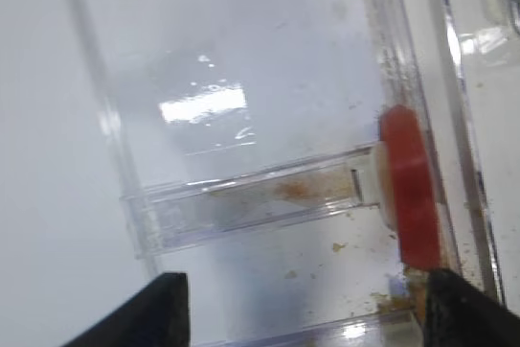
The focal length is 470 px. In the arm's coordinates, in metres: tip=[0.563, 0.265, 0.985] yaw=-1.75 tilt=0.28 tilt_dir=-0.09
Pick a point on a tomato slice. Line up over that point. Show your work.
Tomato slice: at (399, 128)
Where the gripper would land: (309, 217)
Error right in the image: about 0.041 m
Error up in the image: about 0.049 m
Image right, in the arm's axes = (cos(yaw), sin(yaw)) = (cos(-1.75), sin(-1.75)) = (-0.178, -0.984)
Image up, in the arm's axes = (-sin(yaw), cos(yaw)) = (0.984, -0.178)
Move = error right * image right + error up * image up = 0.041 * (-0.178, -0.984) + 0.049 * (0.984, -0.178) = (0.041, -0.049) m
Goal = tip + move = (0.563, 0.265) + (0.041, -0.049) = (0.604, 0.216) m
Length of the move = sqrt(0.041^2 + (-0.049)^2) = 0.064 m
Lined up to begin with (within 0.02 m)? 0.064 >= 0.02, so no
